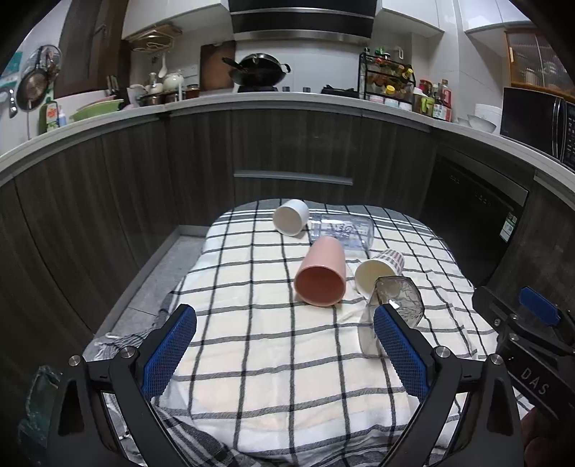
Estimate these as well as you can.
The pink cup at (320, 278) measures 68 mm across.
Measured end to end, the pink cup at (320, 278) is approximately 112 mm.
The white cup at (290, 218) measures 65 mm across.
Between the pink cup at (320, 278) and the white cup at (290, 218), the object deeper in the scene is the white cup.
